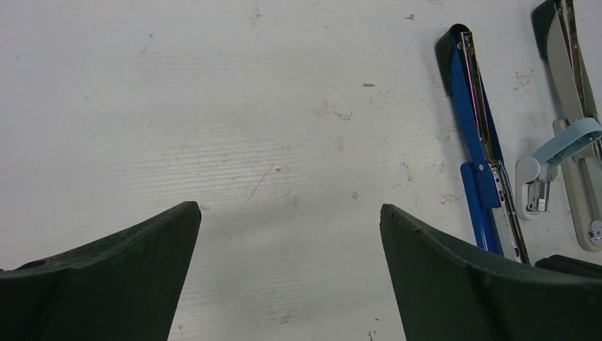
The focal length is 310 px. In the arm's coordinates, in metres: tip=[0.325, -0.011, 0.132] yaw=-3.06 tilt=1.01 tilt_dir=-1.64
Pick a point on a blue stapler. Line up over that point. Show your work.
Blue stapler: pixel (496, 225)
Spot straight below the gripper: (261, 208)
Offset right in the image ~ 0.229 m
Offset up in the image ~ -0.015 m
Image right, in the arm's axes = (cos(yaw), sin(yaw)) = (cos(-3.06), sin(-3.06)) = (-0.997, -0.082)
Image up, in the arm's axes = (-sin(yaw), cos(yaw)) = (0.082, -0.997)
Move = offset right * image right + offset up * image up = 0.229 * (-0.997, -0.082) + (-0.015) * (0.082, -0.997) = (-0.230, -0.004) m
Target = tip + move = (0.325, -0.011) + (-0.230, -0.004) = (0.095, -0.015) m
Distance to move = sqrt((-0.230)**2 + (-0.004)**2) = 0.230 m
Lined up before moving (within 0.02 m)? 0.230 >= 0.02, so no
